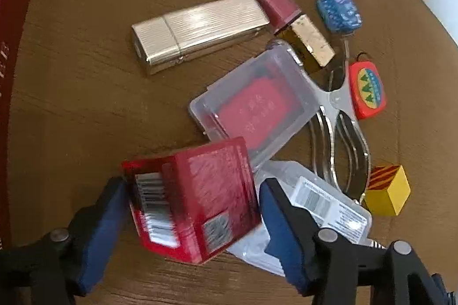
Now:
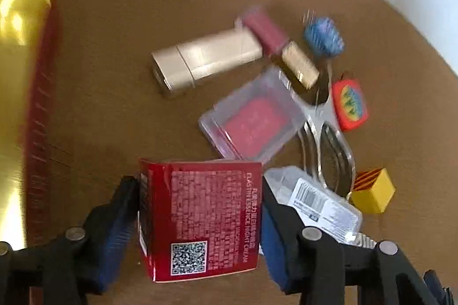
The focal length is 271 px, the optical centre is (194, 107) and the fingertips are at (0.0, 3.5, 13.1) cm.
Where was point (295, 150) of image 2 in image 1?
[304, 141]
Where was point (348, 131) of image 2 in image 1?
[365, 120]
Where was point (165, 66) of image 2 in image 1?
[148, 38]
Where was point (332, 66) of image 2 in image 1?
[349, 44]
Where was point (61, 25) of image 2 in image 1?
out of view
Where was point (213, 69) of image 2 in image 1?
[206, 42]
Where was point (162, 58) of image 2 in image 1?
[145, 29]
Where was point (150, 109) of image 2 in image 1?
[130, 91]
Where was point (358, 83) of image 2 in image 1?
[376, 66]
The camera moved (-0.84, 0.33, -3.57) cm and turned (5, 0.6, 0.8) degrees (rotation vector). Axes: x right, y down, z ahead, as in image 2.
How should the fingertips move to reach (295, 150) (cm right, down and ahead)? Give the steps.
In image 1: (304, 141)
Lens distortion: small
Corrected for the turn = (304, 141) rotated by (-5, -0.6, -0.8) degrees = (303, 164)
Parallax in y = 164 - 150 = 14 px
Pixels from centre = 164 - 107 = 57 px
Depth = (focal length · move down - pixels from centre · move ahead) / parallax = (271 · 0.33 - 57 · (-3.57)) / 14 = (89.43 - (-203.49)) / 14 = 292.92 / 14 = 20.9 cm
Right of the camera ≈ 8.2 cm
Down from the camera ≈ 3.5 cm
From the fingertips = (right, down, depth) - fingertips = (8.2, 3.5, 20.9) - (0.0, 3.5, 13.1) = (8.2, 0.0, 7.8) cm
If I closed now, would that point be between the fingertips? no
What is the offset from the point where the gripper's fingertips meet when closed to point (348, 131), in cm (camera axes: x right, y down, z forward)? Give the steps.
In image 1: (365, 120)
Lens distortion: too large to triangulate
Estimated depth ≈ 22.8 cm
Right of the camera ≈ 14.7 cm
Down from the camera ≈ 2.3 cm
From the fingertips = (right, down, depth) - fingertips = (14.7, 2.3, 22.8) - (0.0, 3.5, 13.1) = (14.7, -1.2, 9.7) cm
If I closed now, would that point be between the fingertips? no
